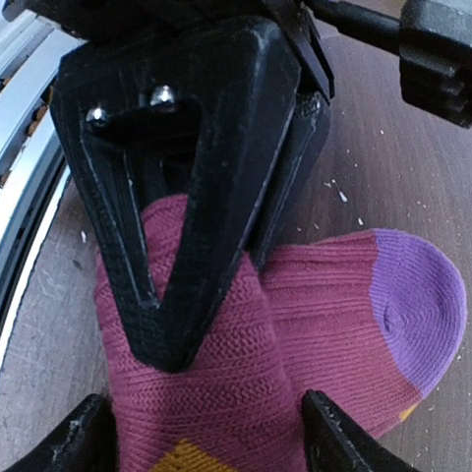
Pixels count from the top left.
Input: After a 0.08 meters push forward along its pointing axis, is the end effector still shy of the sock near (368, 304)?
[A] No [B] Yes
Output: [A]
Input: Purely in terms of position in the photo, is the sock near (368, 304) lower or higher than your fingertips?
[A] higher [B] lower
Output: [A]
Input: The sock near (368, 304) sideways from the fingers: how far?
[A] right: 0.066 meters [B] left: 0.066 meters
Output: [A]
